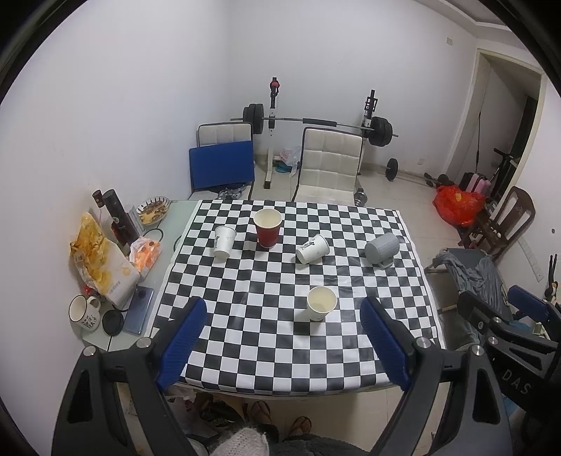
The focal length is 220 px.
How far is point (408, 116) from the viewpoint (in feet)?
6.425

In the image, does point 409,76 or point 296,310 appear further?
point 409,76

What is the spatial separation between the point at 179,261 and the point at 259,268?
0.272 metres

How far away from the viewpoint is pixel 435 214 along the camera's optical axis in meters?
2.036

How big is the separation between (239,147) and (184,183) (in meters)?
0.432

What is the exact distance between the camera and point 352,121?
2.124m

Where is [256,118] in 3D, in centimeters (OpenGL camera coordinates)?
(-23.4, 110.9, -177.3)

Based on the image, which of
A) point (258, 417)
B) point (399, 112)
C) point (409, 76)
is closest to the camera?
point (258, 417)

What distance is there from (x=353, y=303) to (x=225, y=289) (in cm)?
37.0

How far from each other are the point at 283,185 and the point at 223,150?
98.0 cm

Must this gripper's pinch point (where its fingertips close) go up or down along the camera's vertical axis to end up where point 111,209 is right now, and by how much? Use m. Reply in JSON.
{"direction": "up", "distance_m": 0.122}

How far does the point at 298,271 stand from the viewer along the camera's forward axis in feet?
2.131

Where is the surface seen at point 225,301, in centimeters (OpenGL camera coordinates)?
(-15.6, -17.9, -57.1)

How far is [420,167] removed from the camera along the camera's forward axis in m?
2.450

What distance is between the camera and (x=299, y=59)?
162.8 cm

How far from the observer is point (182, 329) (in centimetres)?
8.6

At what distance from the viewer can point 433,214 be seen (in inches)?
80.45

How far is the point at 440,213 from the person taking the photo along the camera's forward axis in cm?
200.2

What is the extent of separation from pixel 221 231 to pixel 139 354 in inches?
24.36

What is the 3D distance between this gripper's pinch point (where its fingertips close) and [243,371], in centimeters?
43.2

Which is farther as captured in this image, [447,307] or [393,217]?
[447,307]

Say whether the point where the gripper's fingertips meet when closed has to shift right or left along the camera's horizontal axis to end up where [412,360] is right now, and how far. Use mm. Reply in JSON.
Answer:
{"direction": "right", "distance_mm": 52}

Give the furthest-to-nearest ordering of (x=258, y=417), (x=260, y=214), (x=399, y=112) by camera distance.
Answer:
(x=399, y=112) > (x=258, y=417) > (x=260, y=214)

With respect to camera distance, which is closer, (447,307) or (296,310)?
(296,310)

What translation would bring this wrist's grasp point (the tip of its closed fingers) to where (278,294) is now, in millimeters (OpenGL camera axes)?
(-7, -125, -464)

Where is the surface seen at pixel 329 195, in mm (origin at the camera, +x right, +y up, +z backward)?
(324, 285, -1420)

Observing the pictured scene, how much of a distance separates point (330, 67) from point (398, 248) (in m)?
2.070
